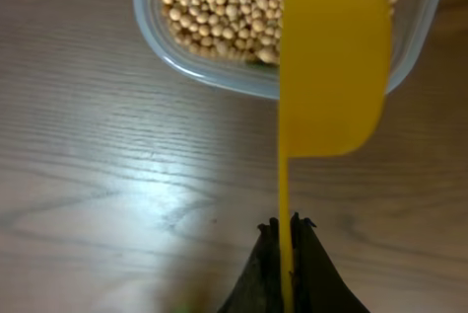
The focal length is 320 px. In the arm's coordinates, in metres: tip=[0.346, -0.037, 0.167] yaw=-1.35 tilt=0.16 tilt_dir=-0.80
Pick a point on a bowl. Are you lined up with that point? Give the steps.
Bowl: at (243, 77)
Where the gripper would land: (247, 103)
Error right in the image ~ -0.005 m
Error up in the image ~ 0.033 m
Image right, in the arm's axes = (cos(yaw), sin(yaw)) = (cos(-1.35), sin(-1.35)) = (0.219, -0.976)
Image up, in the arm's axes = (-sin(yaw), cos(yaw)) = (0.976, 0.219)
Move = error right * image right + error up * image up = -0.005 * (0.219, -0.976) + 0.033 * (0.976, 0.219) = (0.031, 0.012) m
Goal = tip + move = (0.346, -0.037) + (0.031, 0.012) = (0.377, -0.025) m
Length of the move = sqrt(0.031**2 + 0.012**2) = 0.033 m
Lined up (within 0.02 m)? 0.033 >= 0.02, so no
